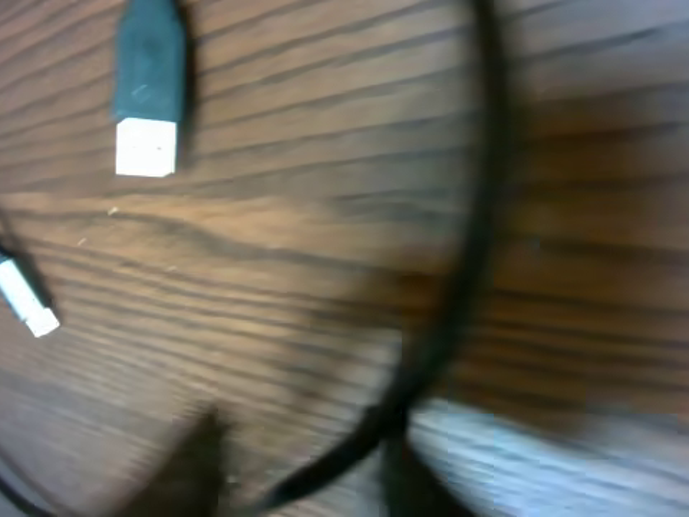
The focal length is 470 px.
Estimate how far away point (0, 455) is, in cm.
21.3
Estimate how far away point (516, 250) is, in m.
0.089
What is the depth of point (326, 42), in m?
0.098
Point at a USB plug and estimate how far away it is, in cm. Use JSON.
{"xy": [148, 99], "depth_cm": 10.9}
